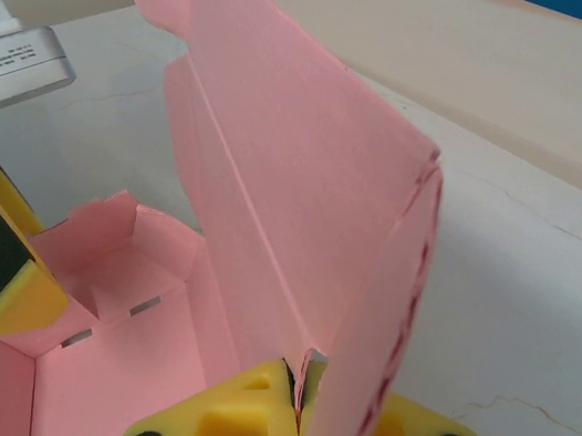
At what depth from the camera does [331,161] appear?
8.2 centimetres

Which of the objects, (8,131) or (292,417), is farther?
(8,131)

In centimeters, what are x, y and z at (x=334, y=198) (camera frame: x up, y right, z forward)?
(0.4, 0.8, 8.0)

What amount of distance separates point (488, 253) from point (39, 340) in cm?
31.1

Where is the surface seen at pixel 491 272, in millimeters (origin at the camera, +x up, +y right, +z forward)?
(-41, 151, 324)

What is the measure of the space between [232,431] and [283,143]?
6.0 cm

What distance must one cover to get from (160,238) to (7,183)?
0.099 metres

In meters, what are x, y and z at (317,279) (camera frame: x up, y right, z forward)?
(-0.012, 0.005, 0.085)

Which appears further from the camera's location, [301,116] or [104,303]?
[104,303]

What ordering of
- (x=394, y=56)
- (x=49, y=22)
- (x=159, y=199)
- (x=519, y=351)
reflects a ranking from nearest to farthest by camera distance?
(x=519, y=351)
(x=159, y=199)
(x=394, y=56)
(x=49, y=22)

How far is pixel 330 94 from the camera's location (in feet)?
0.268

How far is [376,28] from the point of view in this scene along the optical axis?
482 mm

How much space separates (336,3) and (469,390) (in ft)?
1.415

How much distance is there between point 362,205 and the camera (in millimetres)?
73

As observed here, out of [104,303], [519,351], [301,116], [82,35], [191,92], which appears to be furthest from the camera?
[82,35]

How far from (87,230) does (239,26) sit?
0.164m

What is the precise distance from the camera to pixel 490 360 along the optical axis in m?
0.274

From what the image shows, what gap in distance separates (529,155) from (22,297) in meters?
0.436

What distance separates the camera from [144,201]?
1.152ft

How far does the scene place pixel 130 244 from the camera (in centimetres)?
25.6

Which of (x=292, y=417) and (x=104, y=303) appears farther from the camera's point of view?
(x=104, y=303)

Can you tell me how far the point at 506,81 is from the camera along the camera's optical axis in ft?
1.351

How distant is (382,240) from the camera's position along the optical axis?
68mm
